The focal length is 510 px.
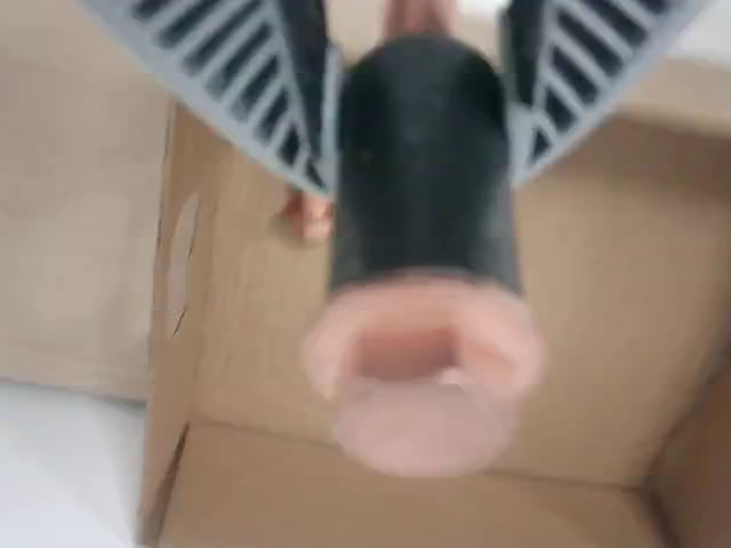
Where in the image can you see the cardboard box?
(594,344)

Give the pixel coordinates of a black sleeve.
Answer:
(423, 184)

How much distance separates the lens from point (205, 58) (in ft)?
0.301
